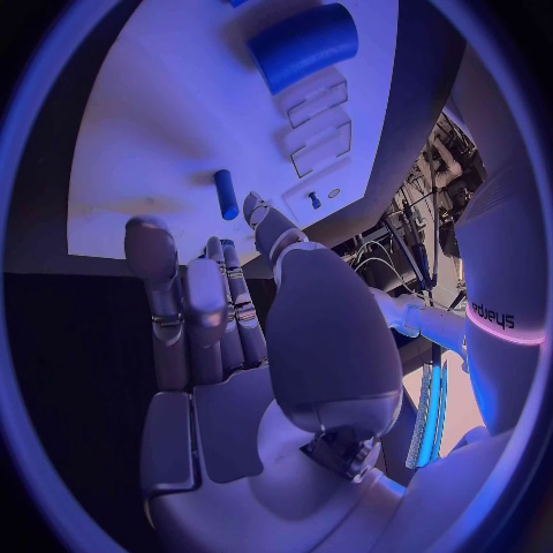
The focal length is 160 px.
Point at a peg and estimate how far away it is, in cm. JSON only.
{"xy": [225, 194], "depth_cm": 12.7}
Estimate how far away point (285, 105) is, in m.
0.099
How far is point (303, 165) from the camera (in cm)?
14.9
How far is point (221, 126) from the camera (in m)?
0.099
